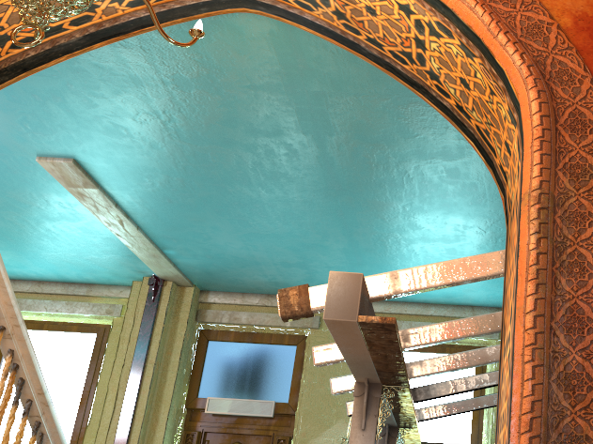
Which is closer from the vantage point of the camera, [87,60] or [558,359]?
[558,359]

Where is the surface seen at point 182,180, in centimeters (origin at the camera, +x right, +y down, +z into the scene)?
(-106, -40, 812)

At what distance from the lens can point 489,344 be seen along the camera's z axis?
35.6ft

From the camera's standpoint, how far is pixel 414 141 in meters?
6.65

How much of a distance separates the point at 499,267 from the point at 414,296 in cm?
643

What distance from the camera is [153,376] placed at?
1089cm

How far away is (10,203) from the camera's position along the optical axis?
30.6 feet

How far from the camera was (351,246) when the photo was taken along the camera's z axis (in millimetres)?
9253

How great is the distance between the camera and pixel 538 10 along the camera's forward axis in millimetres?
3563

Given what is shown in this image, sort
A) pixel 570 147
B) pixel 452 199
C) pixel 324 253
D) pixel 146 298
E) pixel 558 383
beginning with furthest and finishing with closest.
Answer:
pixel 146 298
pixel 324 253
pixel 452 199
pixel 570 147
pixel 558 383

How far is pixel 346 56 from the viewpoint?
18.5 ft

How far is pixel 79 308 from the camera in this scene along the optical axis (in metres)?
11.9

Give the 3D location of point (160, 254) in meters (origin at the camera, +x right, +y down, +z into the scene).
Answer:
(-1.58, 0.40, 10.27)

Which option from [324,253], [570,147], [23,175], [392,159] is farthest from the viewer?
[324,253]

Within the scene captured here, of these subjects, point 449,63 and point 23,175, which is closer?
point 449,63

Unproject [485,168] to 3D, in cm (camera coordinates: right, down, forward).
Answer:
(166, -48, 692)

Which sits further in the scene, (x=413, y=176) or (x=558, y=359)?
(x=413, y=176)

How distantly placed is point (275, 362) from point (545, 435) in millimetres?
8662

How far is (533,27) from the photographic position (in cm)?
353

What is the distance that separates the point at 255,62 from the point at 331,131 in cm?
107

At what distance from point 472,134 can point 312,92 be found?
1932mm

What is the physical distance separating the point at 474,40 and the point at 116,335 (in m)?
8.97

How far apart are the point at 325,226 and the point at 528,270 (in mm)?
5750
